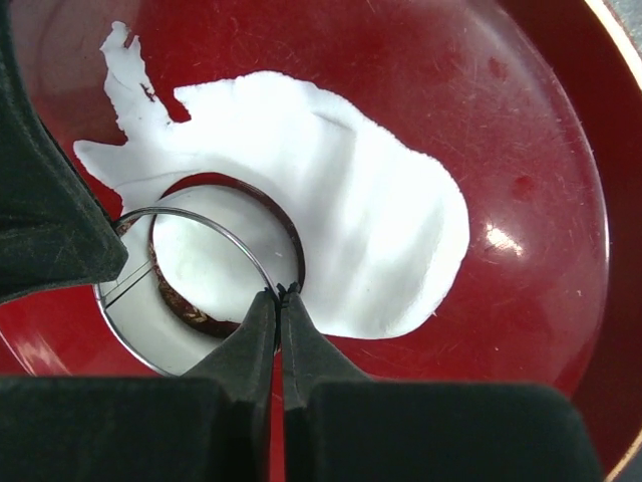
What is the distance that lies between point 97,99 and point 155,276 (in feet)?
0.231

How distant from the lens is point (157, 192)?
0.536 feet

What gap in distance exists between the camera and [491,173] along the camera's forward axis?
0.447 ft

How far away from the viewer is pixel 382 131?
0.137 meters

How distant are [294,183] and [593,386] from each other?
125 millimetres

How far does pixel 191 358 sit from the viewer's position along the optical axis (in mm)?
166

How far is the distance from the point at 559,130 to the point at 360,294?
7.9 cm

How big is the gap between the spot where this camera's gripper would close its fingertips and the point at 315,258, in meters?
0.024

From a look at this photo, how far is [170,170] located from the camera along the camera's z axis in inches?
6.29

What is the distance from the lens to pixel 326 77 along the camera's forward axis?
13.5 centimetres

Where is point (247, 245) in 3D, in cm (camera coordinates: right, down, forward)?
(-2.5, 0.2, 14.4)

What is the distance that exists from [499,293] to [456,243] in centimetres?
2.5

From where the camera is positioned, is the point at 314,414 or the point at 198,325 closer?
the point at 314,414

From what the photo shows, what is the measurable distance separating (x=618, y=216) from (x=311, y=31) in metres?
0.105

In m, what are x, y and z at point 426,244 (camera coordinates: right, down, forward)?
(0.034, 0.001, 0.146)

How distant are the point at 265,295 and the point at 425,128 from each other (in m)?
0.071

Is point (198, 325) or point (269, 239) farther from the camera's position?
point (198, 325)

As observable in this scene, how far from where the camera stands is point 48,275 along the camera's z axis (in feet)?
0.394

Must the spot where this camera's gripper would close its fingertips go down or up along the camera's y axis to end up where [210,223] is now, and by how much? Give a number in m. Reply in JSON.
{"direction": "up", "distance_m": 0.025}

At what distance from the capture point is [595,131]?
124 millimetres

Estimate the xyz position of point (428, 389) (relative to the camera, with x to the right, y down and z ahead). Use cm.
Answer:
(0.8, 1.2, 3.5)

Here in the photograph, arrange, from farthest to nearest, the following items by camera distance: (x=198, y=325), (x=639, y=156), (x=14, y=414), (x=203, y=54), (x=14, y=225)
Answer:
(x=198, y=325)
(x=203, y=54)
(x=639, y=156)
(x=14, y=225)
(x=14, y=414)

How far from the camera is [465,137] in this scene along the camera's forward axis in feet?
0.438

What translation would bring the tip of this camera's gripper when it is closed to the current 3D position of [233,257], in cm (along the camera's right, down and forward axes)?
(-1.3, -1.3, 1.3)

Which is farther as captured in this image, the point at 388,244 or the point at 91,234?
the point at 388,244

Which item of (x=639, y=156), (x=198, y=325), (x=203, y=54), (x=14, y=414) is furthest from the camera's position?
(x=198, y=325)

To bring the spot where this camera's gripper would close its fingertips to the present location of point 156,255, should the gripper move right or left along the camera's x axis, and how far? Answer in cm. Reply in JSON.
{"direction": "left", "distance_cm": 4.5}
